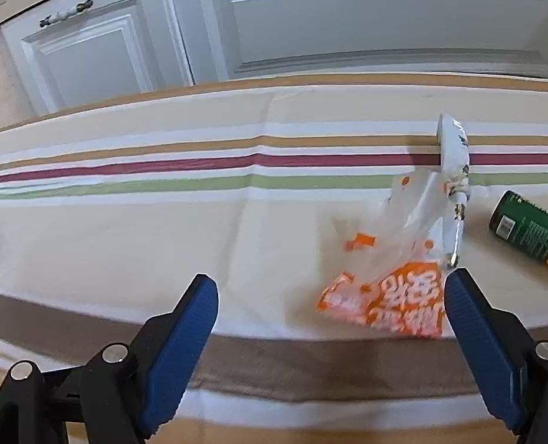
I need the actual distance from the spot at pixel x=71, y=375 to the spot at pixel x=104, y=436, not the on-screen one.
3 cm.

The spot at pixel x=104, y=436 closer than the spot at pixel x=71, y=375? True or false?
True.

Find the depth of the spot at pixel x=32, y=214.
24 cm.

